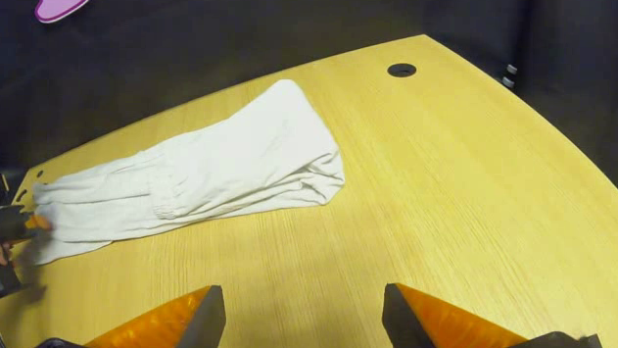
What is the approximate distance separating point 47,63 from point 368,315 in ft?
2.284

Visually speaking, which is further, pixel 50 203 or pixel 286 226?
pixel 50 203

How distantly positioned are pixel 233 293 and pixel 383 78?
1.591ft

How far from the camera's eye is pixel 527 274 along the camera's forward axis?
10.42 inches

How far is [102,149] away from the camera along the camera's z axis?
0.607 meters

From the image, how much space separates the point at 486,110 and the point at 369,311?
38.5cm

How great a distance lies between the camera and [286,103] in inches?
19.31

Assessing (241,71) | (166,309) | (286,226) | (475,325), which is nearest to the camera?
(475,325)

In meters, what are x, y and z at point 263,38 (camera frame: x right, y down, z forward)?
(-0.086, -0.296, 0.551)

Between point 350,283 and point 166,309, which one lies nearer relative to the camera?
point 166,309

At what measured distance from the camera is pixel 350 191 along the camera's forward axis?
0.408 meters

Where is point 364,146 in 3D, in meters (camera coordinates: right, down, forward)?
(0.083, -0.045, 0.456)

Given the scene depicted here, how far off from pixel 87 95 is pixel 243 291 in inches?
21.38

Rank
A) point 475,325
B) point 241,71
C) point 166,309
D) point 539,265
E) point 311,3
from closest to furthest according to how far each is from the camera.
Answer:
point 475,325 → point 166,309 → point 539,265 → point 311,3 → point 241,71

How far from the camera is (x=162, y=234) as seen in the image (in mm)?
428

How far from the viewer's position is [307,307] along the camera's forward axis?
314 mm

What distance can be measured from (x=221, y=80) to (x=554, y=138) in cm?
63.5

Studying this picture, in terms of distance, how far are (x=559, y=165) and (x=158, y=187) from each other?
23.71 inches

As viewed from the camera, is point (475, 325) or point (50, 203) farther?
point (50, 203)

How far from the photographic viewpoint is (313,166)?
41.4cm

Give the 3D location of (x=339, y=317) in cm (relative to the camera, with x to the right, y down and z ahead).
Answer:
(3.3, 17.1, 29.9)

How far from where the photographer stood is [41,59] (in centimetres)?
38.9

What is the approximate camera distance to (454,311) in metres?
0.111
